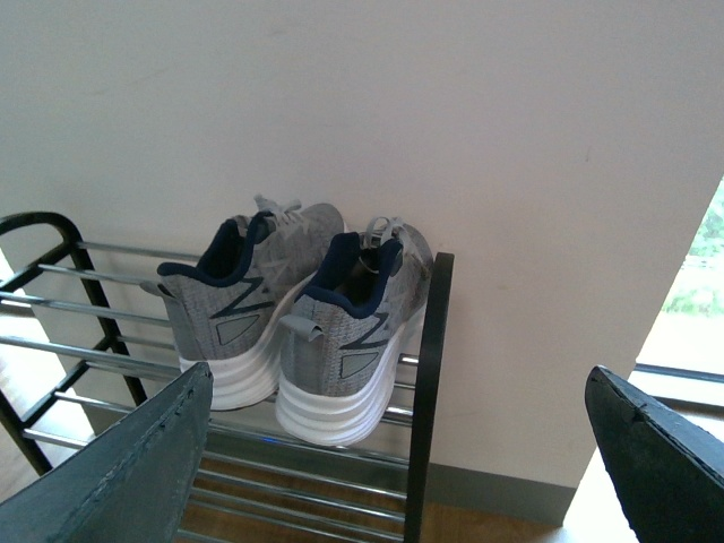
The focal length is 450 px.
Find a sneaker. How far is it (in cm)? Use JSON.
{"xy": [347, 321], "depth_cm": 29.2}
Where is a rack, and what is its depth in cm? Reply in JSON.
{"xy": [273, 502], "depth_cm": 82.5}
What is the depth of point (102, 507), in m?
0.063
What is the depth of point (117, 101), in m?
0.514
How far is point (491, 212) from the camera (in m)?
0.502
